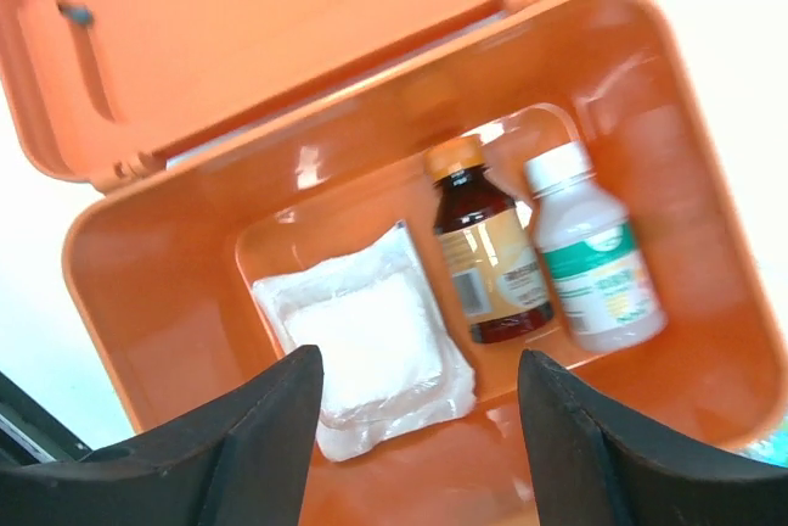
> Straight-line distance from the fingertips of the gripper to the brown bottle: greater than 0.2 meters? Write 1 for yes and 0 for no.
0
> Does a leftward translation of the gripper move it toward the green label? Write 1 for yes and 0 for no.
0
